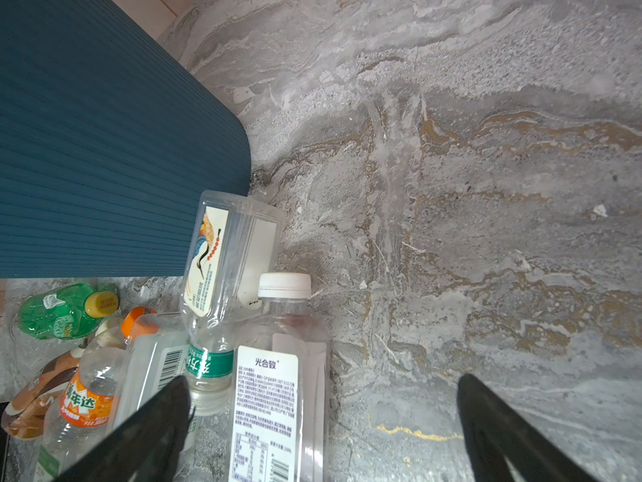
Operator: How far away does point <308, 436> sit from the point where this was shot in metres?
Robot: 0.172 m
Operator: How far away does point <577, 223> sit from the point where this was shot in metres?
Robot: 0.151 m
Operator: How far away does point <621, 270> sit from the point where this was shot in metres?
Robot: 0.140 m
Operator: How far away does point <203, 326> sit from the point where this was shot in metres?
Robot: 0.200 m
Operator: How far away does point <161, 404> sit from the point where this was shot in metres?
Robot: 0.079 m
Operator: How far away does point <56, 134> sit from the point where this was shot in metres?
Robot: 0.143 m
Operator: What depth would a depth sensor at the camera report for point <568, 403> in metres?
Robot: 0.142 m
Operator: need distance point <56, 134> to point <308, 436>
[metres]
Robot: 0.217 m
